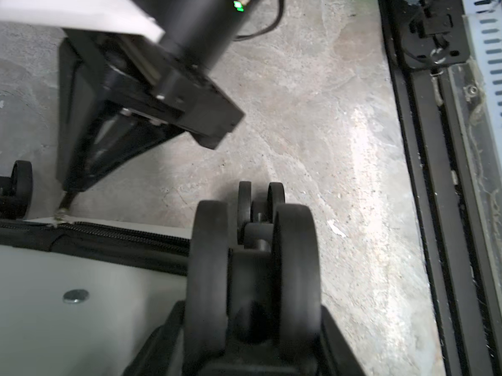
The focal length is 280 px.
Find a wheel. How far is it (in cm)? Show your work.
Position in the image: (206, 285)
Opposite edges: (186, 290), (227, 291)
Size in pixels = √((227 - 186)² + (291 - 290)²) = 41 px
Real size ≈ 1.1 cm
Depth = focal length · real size / size in pixels = 280 · 1.1 / 41 = 7.5 cm
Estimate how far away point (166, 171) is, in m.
0.315
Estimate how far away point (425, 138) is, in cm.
30.2
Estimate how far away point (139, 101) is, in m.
0.137
